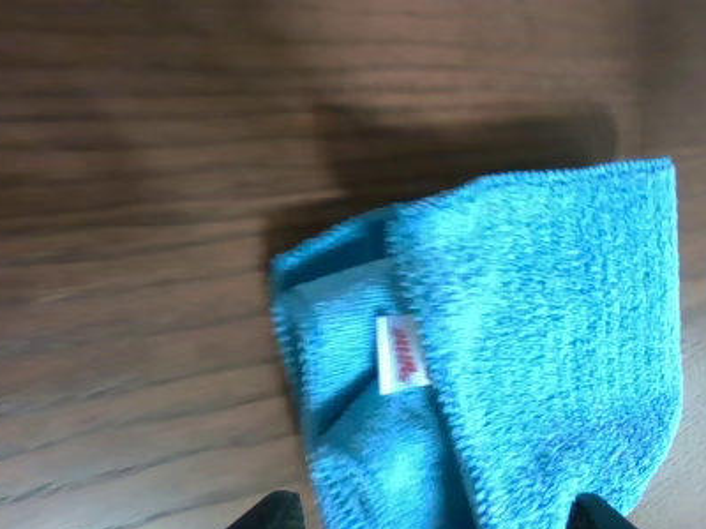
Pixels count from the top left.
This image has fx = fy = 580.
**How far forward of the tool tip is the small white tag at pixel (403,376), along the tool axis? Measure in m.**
0.063 meters or so.

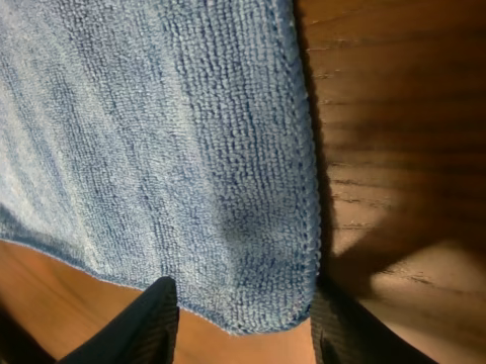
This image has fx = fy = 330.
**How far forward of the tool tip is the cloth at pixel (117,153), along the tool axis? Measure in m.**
0.041 meters or so.

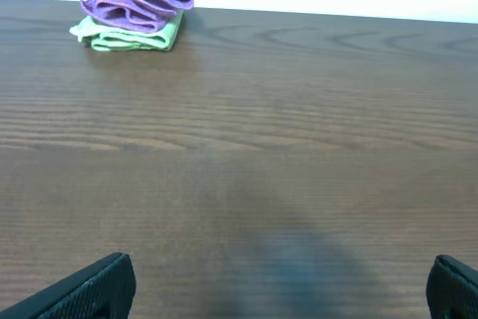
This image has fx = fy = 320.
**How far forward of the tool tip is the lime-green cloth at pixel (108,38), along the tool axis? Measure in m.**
0.370 meters or so.

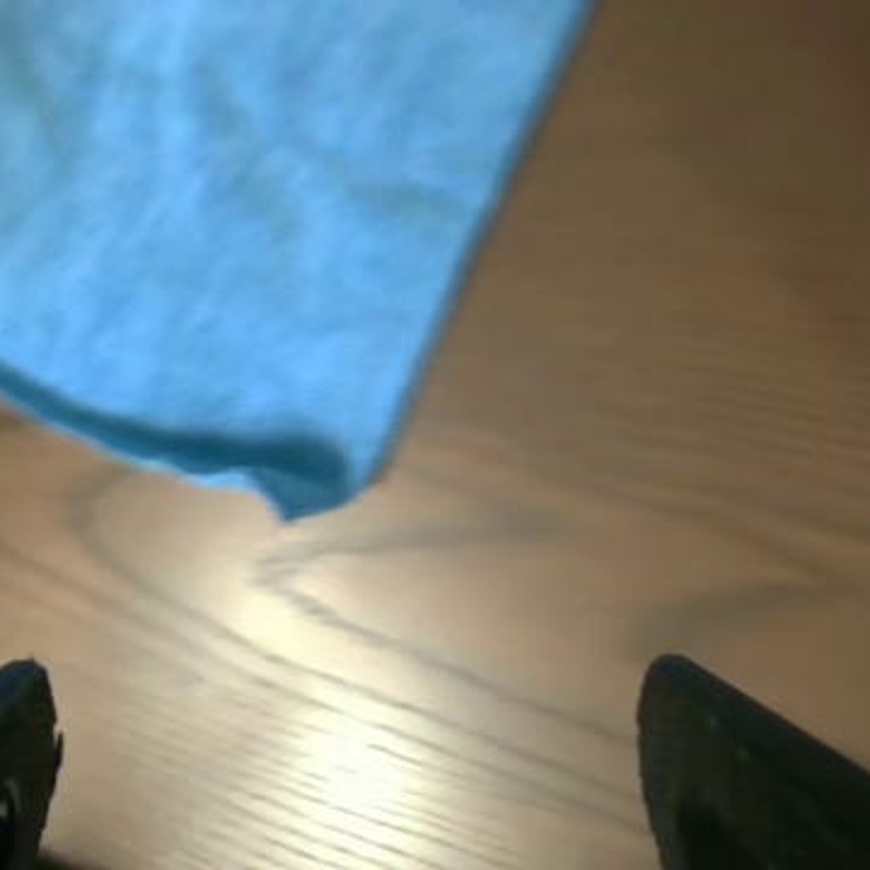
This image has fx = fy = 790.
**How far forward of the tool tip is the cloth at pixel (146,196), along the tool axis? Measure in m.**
0.253 meters or so.

